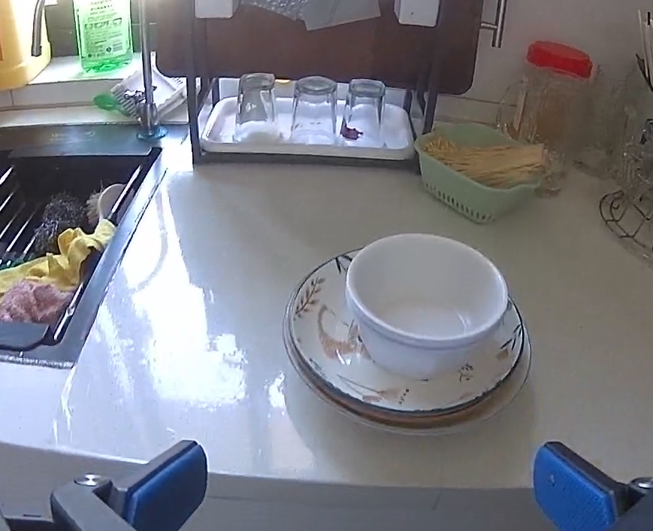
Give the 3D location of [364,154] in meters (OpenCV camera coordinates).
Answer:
(0.046, -0.140, 0.697)

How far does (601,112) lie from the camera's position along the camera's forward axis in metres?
0.701

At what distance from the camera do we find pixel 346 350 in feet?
1.436

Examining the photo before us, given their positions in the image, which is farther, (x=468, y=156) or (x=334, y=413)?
(x=468, y=156)

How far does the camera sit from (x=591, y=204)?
2.260 feet

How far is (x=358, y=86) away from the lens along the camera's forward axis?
698mm

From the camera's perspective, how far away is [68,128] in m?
0.784

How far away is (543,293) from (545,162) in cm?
15.6

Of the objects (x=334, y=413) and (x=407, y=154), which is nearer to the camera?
(x=334, y=413)

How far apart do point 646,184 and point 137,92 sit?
692 mm

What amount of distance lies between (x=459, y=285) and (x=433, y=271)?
25 mm

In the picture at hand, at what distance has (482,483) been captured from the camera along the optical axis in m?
0.377

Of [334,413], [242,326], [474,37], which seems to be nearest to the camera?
[334,413]

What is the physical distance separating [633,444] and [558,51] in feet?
1.737

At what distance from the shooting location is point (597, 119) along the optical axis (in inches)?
27.94

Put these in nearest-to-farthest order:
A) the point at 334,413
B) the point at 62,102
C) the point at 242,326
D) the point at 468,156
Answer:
the point at 334,413 → the point at 242,326 → the point at 468,156 → the point at 62,102

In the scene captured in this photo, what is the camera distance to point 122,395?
0.421 metres

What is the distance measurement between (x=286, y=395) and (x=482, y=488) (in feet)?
0.546

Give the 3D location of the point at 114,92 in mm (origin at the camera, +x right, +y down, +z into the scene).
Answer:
(-326, -268, 794)

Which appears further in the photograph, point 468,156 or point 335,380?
point 468,156

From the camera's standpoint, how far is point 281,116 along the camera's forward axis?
740 millimetres

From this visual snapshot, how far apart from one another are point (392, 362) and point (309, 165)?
0.369 meters

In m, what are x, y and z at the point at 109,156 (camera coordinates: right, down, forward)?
(-0.296, -0.152, 0.719)
